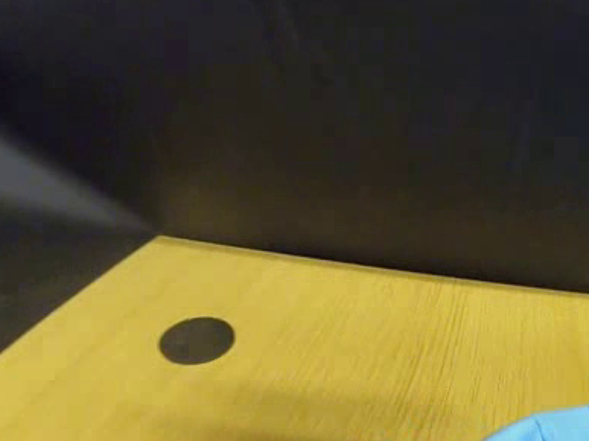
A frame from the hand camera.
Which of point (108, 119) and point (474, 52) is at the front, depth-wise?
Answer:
Point (474, 52)
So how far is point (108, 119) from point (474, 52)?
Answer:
25.7 centimeters
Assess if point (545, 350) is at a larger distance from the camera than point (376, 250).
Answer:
No
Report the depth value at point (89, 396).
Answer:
26.1 centimeters
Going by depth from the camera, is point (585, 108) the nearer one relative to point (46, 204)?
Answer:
Yes
